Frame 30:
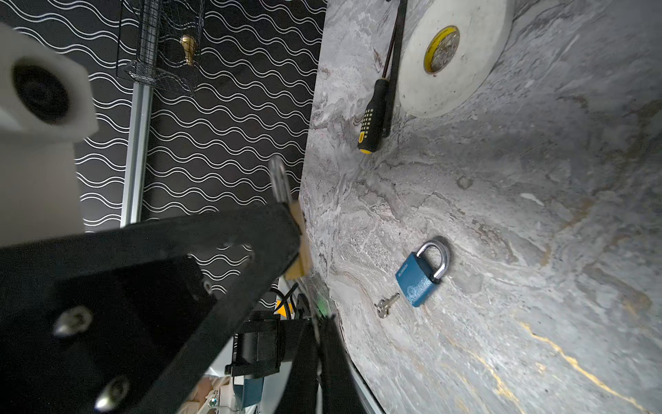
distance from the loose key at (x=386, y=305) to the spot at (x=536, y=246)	16cm
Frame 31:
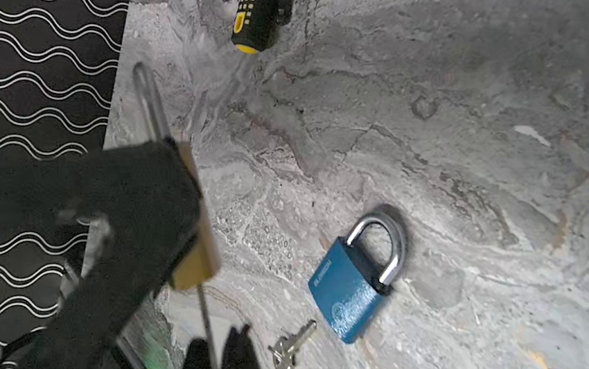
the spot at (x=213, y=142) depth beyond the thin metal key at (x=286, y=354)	9cm
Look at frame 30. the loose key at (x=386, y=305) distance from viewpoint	27cm
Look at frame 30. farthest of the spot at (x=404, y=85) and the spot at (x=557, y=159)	The spot at (x=404, y=85)
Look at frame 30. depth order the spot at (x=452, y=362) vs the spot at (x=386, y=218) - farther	The spot at (x=386, y=218)
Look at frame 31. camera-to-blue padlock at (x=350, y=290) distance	26cm
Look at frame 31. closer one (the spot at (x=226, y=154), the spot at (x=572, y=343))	The spot at (x=572, y=343)
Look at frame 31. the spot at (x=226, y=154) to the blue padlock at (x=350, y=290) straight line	16cm
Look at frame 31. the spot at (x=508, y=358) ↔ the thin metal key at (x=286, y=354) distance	13cm
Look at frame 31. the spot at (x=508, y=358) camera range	22cm
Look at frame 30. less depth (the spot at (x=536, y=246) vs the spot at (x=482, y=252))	The spot at (x=536, y=246)
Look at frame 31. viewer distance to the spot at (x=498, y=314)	22cm
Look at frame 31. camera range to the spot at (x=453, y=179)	23cm
